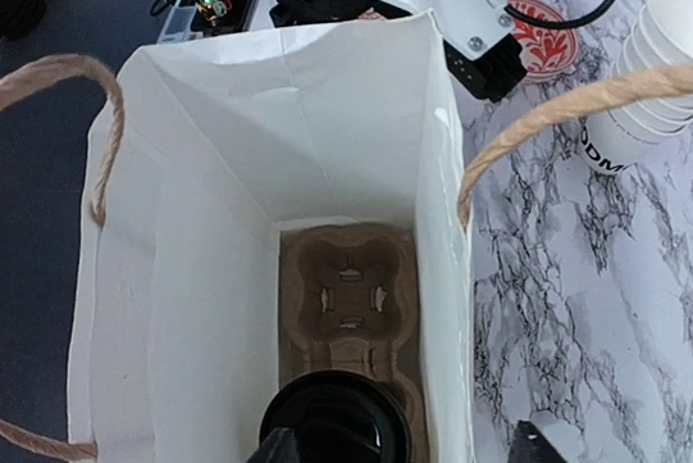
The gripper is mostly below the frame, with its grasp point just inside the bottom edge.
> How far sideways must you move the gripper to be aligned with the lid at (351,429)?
2.7 centimetres left
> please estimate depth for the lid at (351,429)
about 22.5 centimetres
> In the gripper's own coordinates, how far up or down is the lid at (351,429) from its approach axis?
11.0 centimetres down
